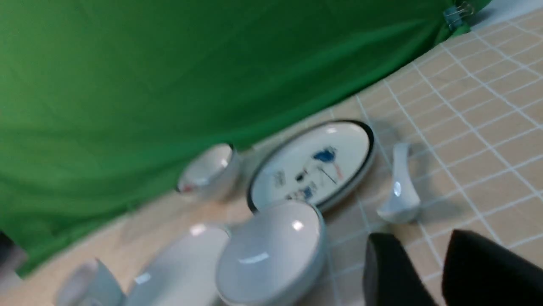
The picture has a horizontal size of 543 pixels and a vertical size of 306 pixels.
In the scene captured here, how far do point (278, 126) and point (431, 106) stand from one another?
27.3 centimetres

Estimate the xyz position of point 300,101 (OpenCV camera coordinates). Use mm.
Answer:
(38, -104, 683)

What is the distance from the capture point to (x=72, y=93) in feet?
2.27

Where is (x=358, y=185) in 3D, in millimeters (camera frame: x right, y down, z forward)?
(96, 30, 466)

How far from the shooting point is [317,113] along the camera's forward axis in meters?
0.69

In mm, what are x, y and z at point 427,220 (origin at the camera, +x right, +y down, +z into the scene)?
(142, 58, 368)

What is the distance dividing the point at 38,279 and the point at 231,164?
1.808 ft

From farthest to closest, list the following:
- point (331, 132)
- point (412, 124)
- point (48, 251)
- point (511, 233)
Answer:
point (48, 251)
point (331, 132)
point (412, 124)
point (511, 233)

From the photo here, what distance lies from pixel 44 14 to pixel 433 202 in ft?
2.13

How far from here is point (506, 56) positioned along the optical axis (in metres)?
0.52

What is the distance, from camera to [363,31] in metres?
0.62

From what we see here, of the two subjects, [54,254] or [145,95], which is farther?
[54,254]

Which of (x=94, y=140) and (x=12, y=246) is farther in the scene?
(x=12, y=246)

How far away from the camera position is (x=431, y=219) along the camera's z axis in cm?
36.8

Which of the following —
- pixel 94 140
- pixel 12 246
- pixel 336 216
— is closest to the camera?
pixel 336 216

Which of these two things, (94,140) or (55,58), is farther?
(94,140)

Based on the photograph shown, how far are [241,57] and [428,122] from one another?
1.053 feet

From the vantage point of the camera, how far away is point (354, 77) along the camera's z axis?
2.153 ft

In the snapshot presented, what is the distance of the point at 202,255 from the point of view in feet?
1.71

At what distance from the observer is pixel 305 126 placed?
67.2 centimetres

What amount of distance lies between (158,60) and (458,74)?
0.47 meters

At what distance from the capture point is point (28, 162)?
767 millimetres

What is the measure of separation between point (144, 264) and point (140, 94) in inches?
11.62
